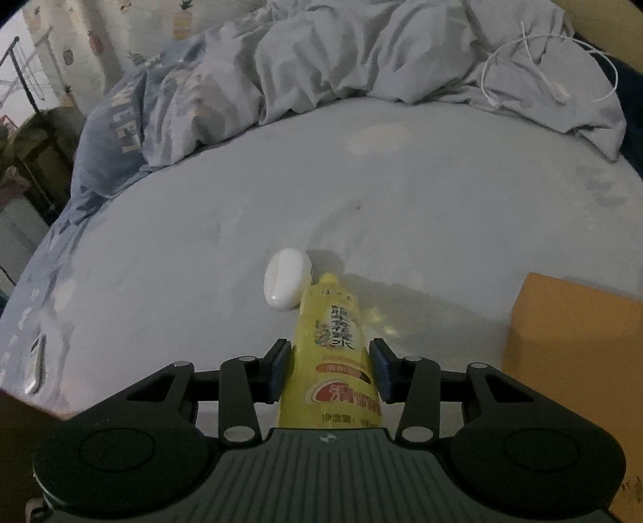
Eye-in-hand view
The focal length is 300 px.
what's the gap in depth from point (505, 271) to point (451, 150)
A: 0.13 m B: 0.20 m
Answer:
A
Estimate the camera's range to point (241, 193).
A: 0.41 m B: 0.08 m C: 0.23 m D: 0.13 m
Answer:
A
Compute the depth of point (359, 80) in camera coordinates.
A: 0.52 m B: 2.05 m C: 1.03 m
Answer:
A
